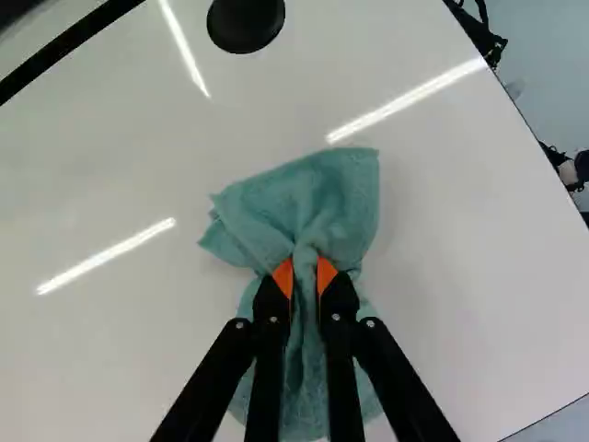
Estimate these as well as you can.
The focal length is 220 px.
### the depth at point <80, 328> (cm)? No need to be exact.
24 centimeters

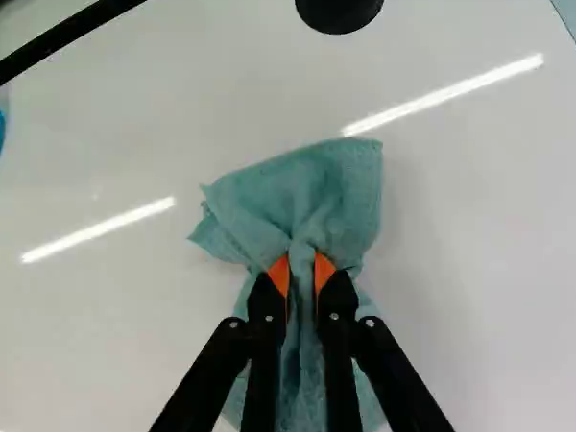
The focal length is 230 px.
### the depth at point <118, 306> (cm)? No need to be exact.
23 centimeters

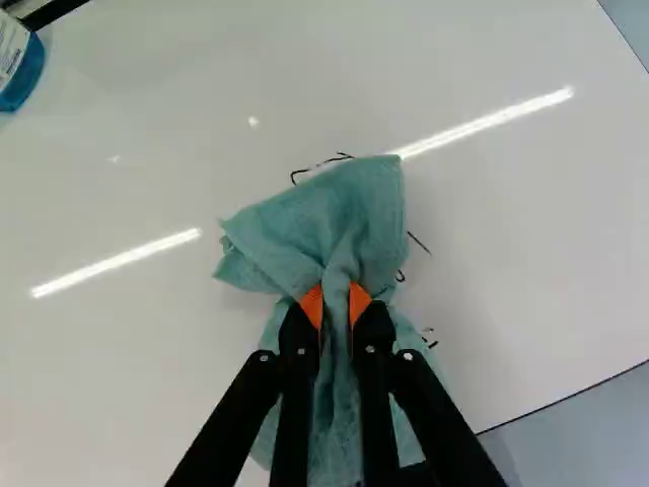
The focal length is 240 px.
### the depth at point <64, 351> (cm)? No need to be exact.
23 centimeters

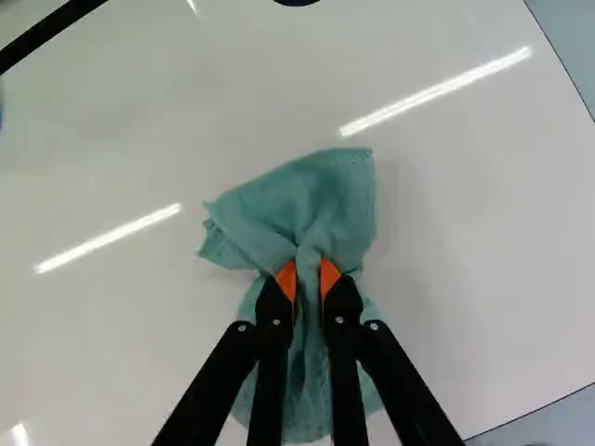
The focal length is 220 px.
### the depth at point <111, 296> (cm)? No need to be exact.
24 centimeters

